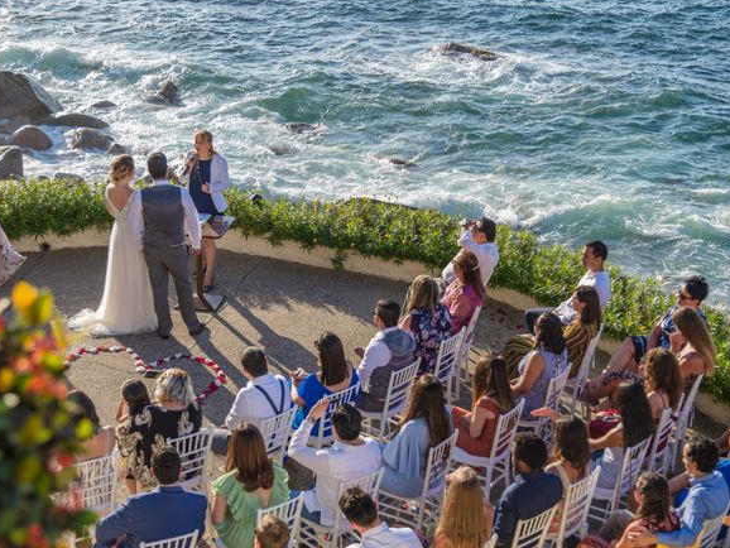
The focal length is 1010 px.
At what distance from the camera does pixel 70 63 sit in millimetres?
28387

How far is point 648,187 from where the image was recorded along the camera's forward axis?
22.2 metres

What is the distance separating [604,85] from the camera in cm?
2849

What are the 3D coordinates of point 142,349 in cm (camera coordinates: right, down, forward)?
(-243, 82, 1104)

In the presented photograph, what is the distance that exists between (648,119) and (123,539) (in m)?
22.3

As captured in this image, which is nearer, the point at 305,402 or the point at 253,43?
the point at 305,402

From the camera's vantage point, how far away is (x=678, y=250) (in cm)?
1933

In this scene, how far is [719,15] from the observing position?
35.3 meters

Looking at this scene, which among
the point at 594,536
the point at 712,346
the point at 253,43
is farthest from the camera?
the point at 253,43

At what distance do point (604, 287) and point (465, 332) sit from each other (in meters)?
1.55

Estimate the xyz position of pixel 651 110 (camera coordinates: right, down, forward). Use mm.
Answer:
(7643, -4370, 26903)

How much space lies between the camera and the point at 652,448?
854 centimetres

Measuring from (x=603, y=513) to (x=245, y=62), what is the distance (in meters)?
22.9

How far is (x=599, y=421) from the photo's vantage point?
8.76 metres

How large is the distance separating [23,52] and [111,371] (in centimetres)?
2095

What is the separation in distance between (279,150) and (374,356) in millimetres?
14831

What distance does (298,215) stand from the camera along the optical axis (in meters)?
13.0

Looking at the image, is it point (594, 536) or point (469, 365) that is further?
point (469, 365)

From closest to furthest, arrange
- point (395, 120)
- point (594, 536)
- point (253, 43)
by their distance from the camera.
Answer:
point (594, 536) < point (395, 120) < point (253, 43)

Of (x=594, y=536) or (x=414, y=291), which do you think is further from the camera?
(x=414, y=291)

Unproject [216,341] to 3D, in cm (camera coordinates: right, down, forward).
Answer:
(-165, 75, 1125)

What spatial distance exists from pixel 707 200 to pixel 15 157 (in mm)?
14431

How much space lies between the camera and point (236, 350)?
11.1 metres
